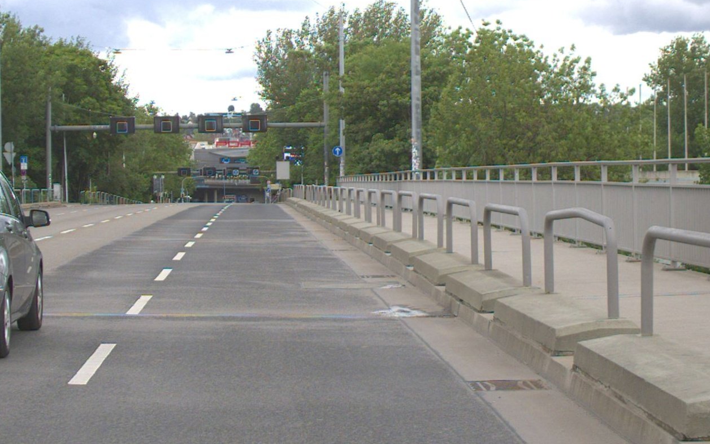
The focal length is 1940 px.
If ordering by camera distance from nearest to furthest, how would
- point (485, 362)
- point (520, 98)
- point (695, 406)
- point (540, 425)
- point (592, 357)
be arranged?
point (695, 406), point (540, 425), point (592, 357), point (485, 362), point (520, 98)

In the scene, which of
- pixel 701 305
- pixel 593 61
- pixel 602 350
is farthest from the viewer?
pixel 593 61

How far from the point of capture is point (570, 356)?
1345cm

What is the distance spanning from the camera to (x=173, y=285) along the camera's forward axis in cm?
2316

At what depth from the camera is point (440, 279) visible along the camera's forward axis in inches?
915

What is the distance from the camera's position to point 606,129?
202 feet

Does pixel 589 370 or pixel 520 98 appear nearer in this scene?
pixel 589 370

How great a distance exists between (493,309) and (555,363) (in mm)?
4016

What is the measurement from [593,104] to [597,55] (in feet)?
6.00

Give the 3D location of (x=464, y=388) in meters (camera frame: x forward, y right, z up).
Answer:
(12.82, 0.72, -1.09)

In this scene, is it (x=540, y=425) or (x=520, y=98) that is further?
(x=520, y=98)

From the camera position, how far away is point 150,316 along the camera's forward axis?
1849 centimetres

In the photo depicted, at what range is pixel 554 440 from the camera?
34.7 ft

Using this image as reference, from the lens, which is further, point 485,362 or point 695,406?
point 485,362

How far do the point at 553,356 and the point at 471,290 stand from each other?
5.87 m

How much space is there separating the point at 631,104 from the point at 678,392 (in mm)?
55801

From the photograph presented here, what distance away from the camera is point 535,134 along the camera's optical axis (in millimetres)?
60988

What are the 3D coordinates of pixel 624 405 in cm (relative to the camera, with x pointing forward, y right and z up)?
(1117, 154, -104)

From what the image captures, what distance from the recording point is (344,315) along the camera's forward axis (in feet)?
61.7

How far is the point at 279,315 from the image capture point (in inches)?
738

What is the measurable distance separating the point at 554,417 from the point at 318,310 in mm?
8309

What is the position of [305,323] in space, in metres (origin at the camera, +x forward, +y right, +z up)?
(18.15, -0.46, -0.94)

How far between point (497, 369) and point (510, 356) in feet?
2.77
